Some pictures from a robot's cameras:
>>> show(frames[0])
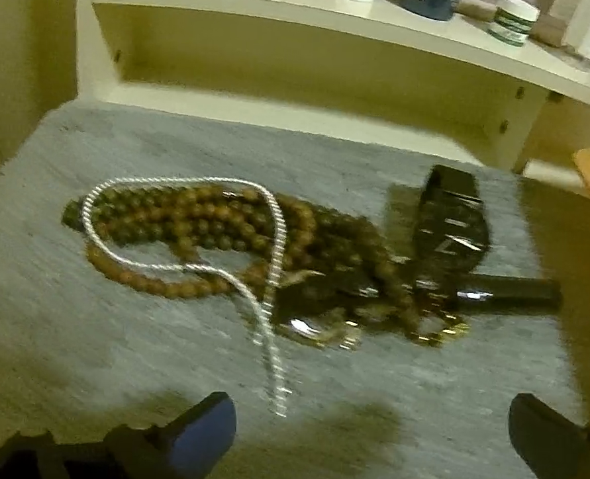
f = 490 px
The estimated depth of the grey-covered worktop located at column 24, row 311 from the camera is 20.2 centimetres.
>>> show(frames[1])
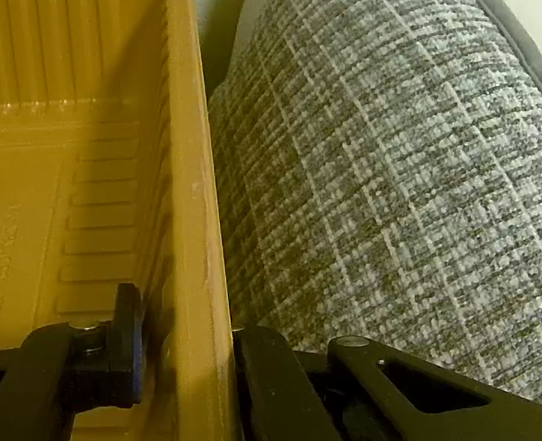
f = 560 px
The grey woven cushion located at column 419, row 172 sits 19.2 centimetres from the camera.
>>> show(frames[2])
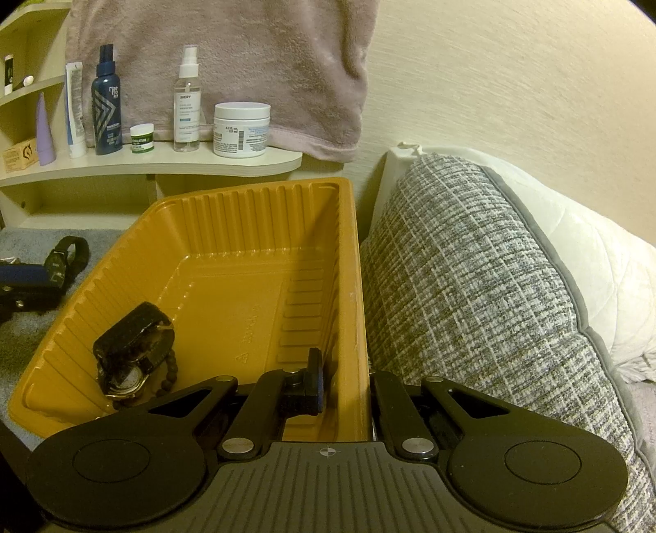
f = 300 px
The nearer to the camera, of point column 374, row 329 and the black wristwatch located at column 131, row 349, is the black wristwatch located at column 131, row 349.
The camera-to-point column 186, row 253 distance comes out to 30.5 centimetres.
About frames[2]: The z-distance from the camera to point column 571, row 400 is 11.7 centimetres.
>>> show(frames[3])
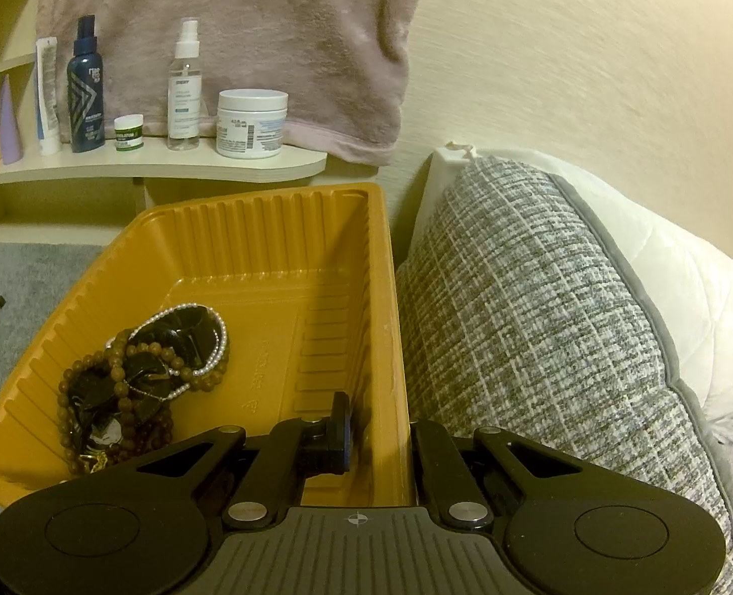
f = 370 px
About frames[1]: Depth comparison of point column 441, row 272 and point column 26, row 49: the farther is point column 26, row 49.
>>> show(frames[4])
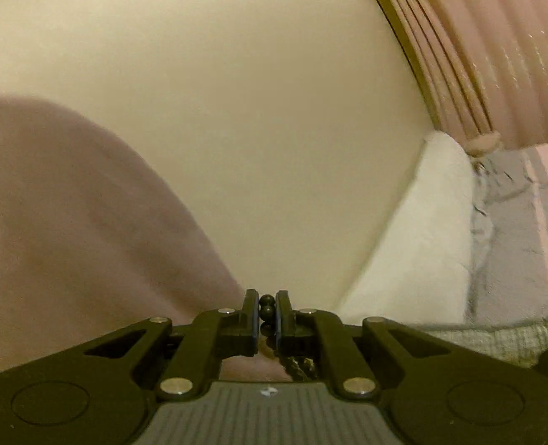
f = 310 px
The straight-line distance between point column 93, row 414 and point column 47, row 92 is 38.1 centimetres.
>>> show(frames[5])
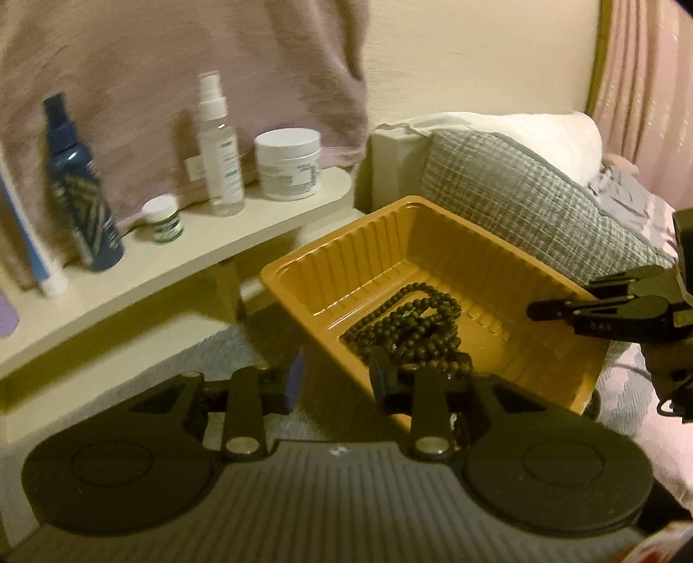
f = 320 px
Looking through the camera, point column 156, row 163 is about 24.2 centimetres away.
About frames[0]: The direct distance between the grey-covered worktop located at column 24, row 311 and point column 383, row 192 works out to 21.8 centimetres.
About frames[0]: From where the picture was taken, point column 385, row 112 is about 40.3 centimetres away.
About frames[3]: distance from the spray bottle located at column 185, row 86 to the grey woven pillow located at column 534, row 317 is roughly 32.7 centimetres
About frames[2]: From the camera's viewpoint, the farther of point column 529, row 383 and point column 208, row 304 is point column 208, row 304.
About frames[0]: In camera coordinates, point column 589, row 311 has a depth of 25.7 centimetres.
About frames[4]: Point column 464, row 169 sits 120.2 centimetres from the camera.
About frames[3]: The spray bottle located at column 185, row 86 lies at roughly 26.8 centimetres from the camera.
